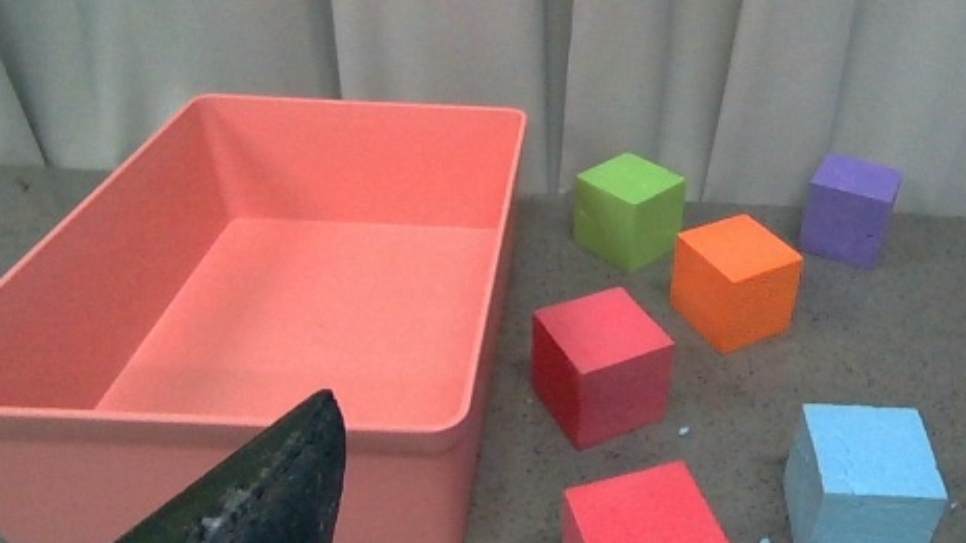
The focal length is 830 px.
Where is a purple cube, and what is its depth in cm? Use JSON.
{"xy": [852, 192], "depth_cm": 63.6}
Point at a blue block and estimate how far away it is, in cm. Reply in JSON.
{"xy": [867, 498], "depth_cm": 38.5}
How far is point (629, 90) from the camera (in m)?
0.68
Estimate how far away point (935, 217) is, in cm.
73.9
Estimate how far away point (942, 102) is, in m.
0.68
